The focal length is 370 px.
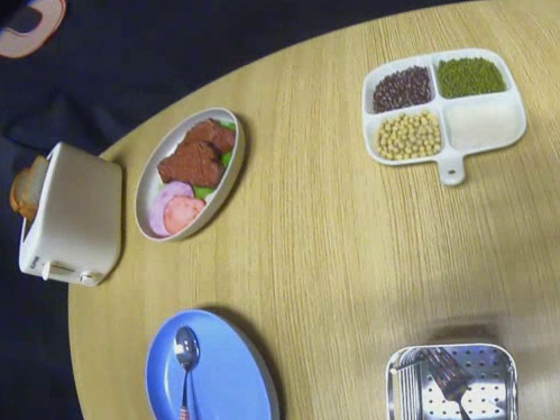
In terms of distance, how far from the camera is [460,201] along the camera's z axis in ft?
0.94

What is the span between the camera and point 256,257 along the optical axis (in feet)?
1.28

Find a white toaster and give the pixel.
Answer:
(70,216)

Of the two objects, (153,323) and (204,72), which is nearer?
(153,323)

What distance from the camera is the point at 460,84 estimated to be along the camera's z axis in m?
0.32

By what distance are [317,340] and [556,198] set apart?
25.8 centimetres

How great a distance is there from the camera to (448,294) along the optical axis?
26.2 cm

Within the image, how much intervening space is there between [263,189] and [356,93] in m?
0.16

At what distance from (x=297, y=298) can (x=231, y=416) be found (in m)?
0.17

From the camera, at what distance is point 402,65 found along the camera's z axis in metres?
0.38

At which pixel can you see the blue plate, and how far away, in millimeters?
[225,395], 348 millimeters

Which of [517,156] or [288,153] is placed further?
[288,153]

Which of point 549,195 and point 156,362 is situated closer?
point 549,195

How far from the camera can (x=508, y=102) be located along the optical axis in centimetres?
28.8

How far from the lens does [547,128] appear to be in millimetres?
269

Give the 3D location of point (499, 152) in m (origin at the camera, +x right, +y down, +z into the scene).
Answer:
(0.188, -0.068, 0.285)

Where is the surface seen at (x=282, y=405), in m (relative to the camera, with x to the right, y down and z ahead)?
(-0.013, 0.211, 0.313)

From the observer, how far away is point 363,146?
0.37 meters

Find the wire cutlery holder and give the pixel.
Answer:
(451, 404)

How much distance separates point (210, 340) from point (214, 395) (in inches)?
2.73
